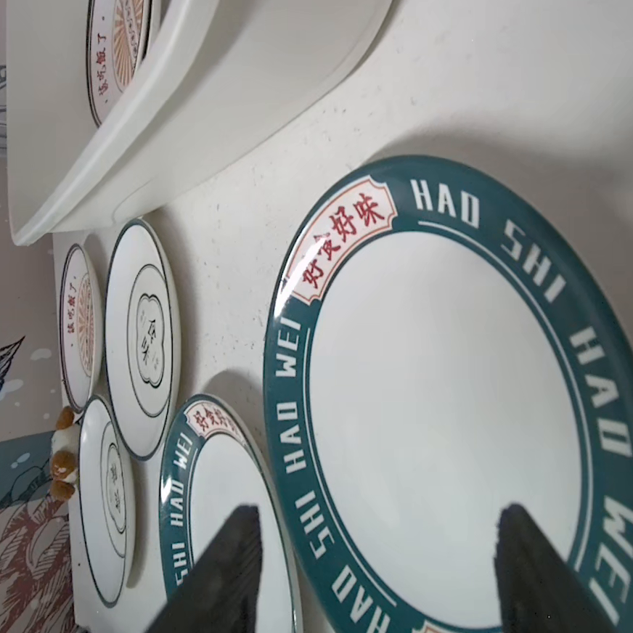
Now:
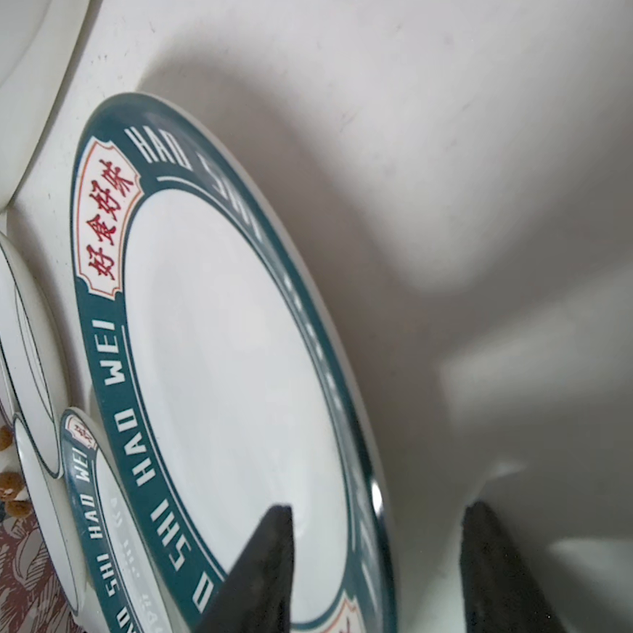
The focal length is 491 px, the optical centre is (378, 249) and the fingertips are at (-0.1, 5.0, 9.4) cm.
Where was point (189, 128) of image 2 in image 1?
[511, 198]
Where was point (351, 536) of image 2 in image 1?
[577, 555]
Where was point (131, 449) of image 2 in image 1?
[285, 438]
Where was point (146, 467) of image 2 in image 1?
[299, 457]
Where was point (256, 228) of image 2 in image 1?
[555, 288]
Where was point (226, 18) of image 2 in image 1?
[506, 111]
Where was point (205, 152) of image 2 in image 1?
[522, 220]
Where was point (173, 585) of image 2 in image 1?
[312, 572]
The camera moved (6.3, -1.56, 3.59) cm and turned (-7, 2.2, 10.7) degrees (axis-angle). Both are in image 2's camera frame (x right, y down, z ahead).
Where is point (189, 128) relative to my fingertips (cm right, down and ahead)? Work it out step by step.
Match in image 1: (511, 198)
Lens distortion: small
With the camera's turn undone = (511, 198) rotated by (7, -2.2, -10.7) degrees = (476, 115)
Disparity in x = 476 - 189 = 287 px
Pixels from centre = 476 - 378 = 98 px
Depth = (focal length * move right - pixels from centre * move ahead) / disparity = (491 * 6.3 - 98 * 3.59) / 287 = (3093.3 - 351.82) / 287 = 2741.48 / 287 = 9.6 cm
Right of the camera: about -3.7 cm
Down from the camera: about -2.2 cm
Offset = (right, down, depth) - fingertips = (-3.7, -2.2, 9.6) - (-0.1, 5.0, 9.4) = (-3.6, -7.2, 0.2) cm
Between the fingers? no
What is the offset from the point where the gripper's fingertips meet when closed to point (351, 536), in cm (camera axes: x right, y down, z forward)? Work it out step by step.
Match in image 1: (577, 555)
Lens distortion: small
With the camera's turn undone = (577, 555) rotated by (7, -2.2, -10.7) degrees = (588, 437)
Disparity in x = 588 - 351 = 237 px
Pixels from centre = 588 - 378 = 210 px
Depth = (focal length * move right - pixels from centre * move ahead) / disparity = (491 * 6.3 - 210 * 3.59) / 237 = (3093.3 - 753.9) / 237 = 2339.4 / 237 = 9.9 cm
Right of the camera: about -0.5 cm
Down from the camera: about 5.4 cm
Offset = (right, down, depth) - fingertips = (-0.5, 5.4, 9.9) - (-0.1, 5.0, 9.4) = (-0.4, 0.4, 0.5) cm
Between the fingers? yes
